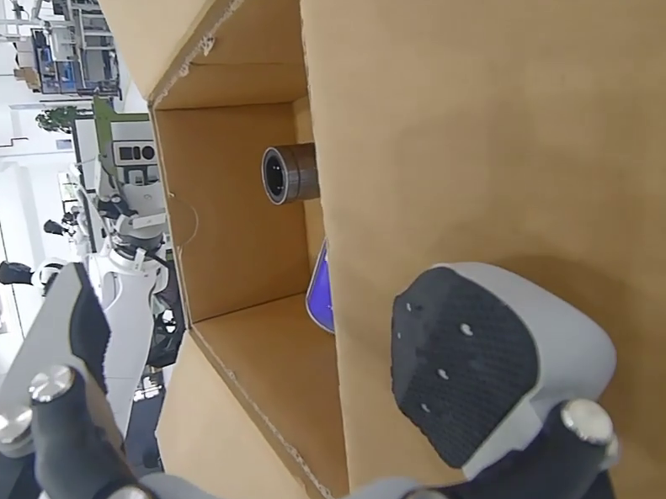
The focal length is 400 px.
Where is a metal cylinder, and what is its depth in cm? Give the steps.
Location: (288, 169)
Edges: (286, 146), (292, 201)
Span in pixels = sqrt((292 - 286)^2 + (201 - 146)^2) = 55 px
Actual span: about 4.6 cm
Depth = focal length * actual span / span in pixels = 400 * 4.6 / 55 = 33.5 cm
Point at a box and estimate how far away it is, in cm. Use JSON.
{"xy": [562, 52], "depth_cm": 7.4}
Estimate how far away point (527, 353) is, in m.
0.073
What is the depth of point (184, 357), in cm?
42.1
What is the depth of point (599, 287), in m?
0.079
